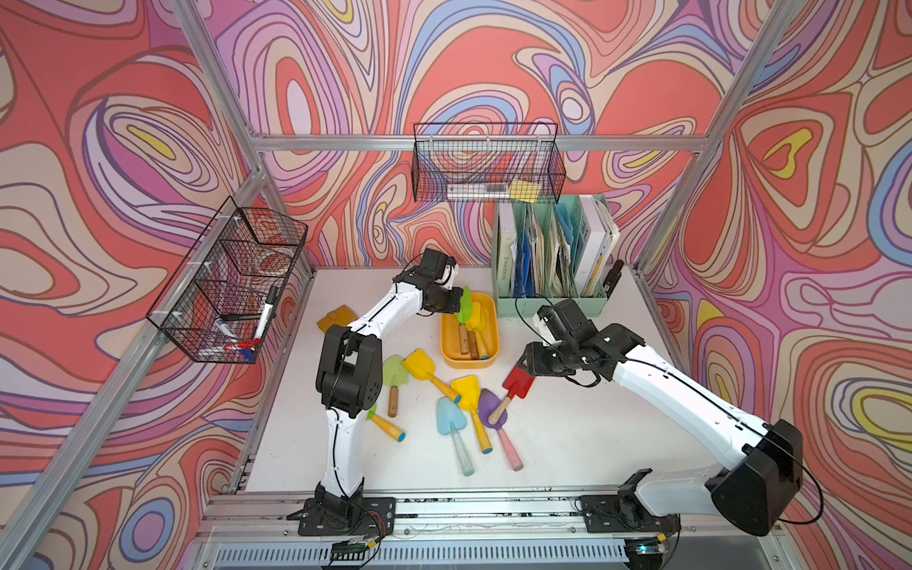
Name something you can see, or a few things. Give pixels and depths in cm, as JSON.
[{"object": "white book in organizer", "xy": [599, 248], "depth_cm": 98.7}, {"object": "black stapler", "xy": [614, 275], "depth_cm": 117.1}]
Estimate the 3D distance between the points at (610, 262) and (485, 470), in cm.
68.8
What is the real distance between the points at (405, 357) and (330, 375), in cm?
43.6
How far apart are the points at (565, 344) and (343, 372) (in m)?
0.395
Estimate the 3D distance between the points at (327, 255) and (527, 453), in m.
0.906
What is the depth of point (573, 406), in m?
0.912
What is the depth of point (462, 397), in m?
0.917
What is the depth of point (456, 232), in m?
1.164
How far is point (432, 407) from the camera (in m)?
0.909
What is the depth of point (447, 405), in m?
0.898
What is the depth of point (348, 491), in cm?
63.1
